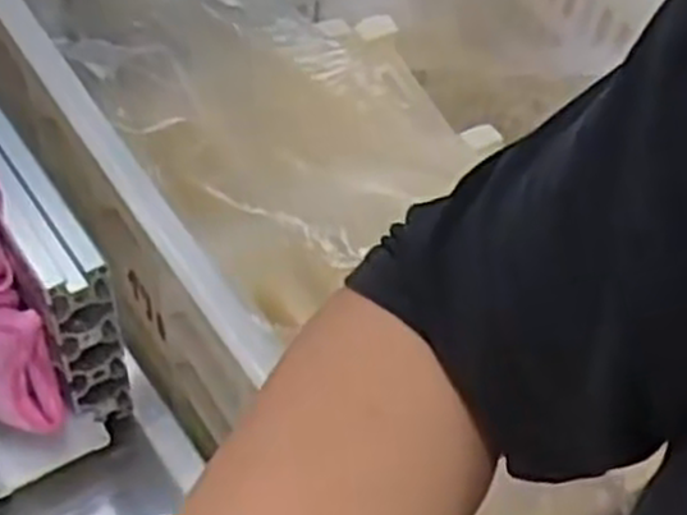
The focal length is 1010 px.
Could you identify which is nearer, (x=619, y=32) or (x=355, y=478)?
(x=355, y=478)

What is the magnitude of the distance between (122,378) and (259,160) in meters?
0.214

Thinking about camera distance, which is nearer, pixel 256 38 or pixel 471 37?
pixel 256 38

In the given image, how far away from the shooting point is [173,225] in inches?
17.75

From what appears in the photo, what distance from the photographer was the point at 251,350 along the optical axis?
416 millimetres

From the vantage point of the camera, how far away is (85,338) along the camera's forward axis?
0.471 m

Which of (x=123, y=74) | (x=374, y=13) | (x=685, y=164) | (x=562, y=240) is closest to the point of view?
(x=685, y=164)

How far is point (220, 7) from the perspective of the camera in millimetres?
601

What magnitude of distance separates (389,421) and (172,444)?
248mm

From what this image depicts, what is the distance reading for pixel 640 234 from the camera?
243mm

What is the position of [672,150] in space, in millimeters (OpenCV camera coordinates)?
(77, -25, 238)

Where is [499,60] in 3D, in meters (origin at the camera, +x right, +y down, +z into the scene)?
(0.113, -0.142, 0.743)

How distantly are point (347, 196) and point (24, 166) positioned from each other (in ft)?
0.813

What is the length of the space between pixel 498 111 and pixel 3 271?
0.428 meters

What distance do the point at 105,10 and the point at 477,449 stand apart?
458 millimetres

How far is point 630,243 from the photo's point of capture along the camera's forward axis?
9.65 inches

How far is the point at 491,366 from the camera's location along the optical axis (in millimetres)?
301

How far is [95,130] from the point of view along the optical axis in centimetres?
48.8

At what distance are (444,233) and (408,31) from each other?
59.3cm

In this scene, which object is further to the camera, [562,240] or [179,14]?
[179,14]

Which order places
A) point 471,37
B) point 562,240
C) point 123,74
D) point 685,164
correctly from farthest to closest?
1. point 471,37
2. point 123,74
3. point 562,240
4. point 685,164

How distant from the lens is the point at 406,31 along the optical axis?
0.886m

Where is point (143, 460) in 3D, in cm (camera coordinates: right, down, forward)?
(-10.6, 10.8, 53.2)
